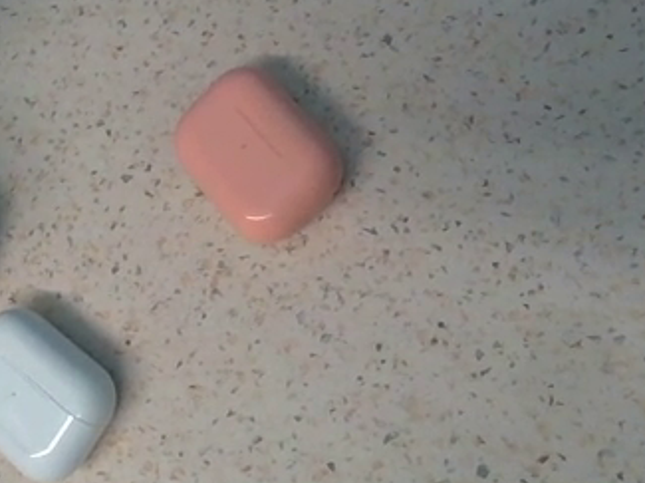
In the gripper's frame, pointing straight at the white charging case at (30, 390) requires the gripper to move down.
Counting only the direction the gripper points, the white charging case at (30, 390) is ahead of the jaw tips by 13.3 cm.
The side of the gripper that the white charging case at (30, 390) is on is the left.
